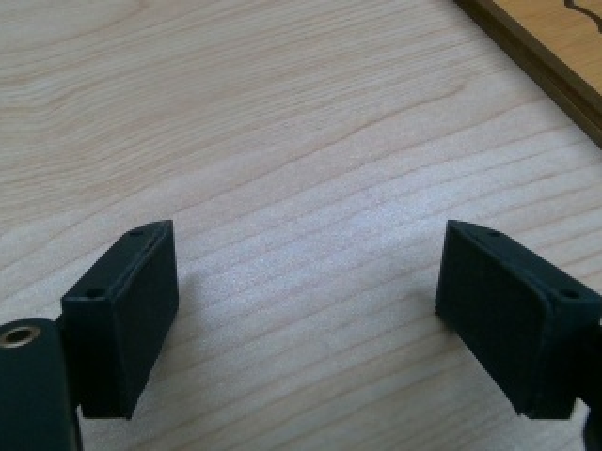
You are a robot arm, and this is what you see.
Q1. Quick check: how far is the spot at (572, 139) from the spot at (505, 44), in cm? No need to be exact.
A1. 5

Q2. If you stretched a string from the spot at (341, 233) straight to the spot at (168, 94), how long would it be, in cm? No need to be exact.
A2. 8

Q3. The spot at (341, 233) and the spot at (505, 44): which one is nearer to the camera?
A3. spot at (341, 233)

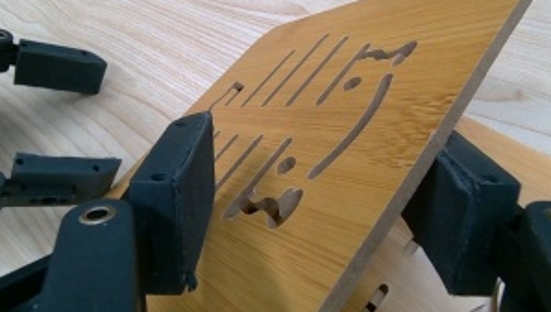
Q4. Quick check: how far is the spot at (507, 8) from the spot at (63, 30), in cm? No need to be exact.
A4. 26

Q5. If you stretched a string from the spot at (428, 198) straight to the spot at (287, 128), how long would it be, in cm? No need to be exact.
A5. 5

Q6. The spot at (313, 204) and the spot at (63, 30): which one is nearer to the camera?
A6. spot at (313, 204)

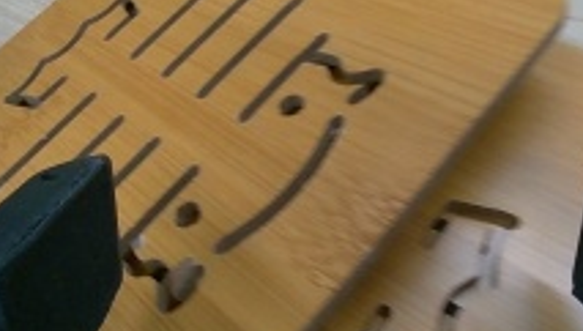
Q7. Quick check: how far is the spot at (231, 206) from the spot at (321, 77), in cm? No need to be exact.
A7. 4

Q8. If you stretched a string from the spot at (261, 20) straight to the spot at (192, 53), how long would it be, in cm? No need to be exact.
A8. 2

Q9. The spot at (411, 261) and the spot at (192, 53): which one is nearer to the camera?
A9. spot at (411, 261)

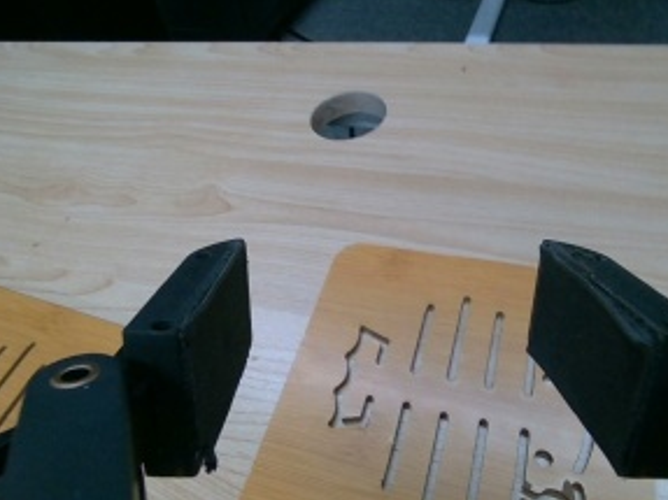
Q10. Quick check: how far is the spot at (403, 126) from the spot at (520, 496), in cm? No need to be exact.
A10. 22

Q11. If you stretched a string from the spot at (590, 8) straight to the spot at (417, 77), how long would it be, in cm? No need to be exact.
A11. 143

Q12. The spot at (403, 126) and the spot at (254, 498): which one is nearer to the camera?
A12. spot at (254, 498)

